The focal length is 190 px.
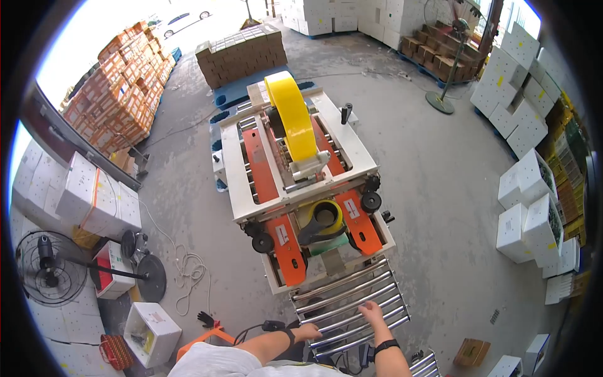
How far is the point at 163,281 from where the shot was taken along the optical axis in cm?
122.8

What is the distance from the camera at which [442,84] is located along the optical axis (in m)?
1.850

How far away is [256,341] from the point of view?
32.5 centimetres

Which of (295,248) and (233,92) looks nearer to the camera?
(295,248)

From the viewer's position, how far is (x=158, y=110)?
2.073m

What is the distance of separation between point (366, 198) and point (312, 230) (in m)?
0.256

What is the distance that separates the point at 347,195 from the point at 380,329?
1.582ft

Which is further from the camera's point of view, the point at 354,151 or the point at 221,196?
the point at 221,196

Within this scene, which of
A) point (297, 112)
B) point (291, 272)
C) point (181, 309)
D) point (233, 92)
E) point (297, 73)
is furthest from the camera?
point (297, 73)

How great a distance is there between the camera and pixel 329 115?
747 millimetres

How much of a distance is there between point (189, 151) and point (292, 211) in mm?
1625

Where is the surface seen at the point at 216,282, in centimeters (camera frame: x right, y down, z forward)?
(-64.3, 60.4, 122.1)

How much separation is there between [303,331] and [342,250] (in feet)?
2.751

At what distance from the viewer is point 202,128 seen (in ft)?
5.954

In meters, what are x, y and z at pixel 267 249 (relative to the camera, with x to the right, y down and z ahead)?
(-0.131, 0.172, 0.662)

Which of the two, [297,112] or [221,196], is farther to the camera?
[221,196]

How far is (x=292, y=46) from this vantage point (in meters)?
2.546

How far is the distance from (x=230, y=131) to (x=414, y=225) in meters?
1.311

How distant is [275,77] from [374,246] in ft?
1.967

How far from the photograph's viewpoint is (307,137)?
32.9cm

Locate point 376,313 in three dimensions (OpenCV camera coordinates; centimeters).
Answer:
(22.5, 35.2, 49.6)

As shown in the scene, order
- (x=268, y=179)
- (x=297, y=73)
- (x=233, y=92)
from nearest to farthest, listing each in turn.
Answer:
(x=268, y=179), (x=233, y=92), (x=297, y=73)

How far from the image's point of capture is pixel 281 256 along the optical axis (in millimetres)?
670
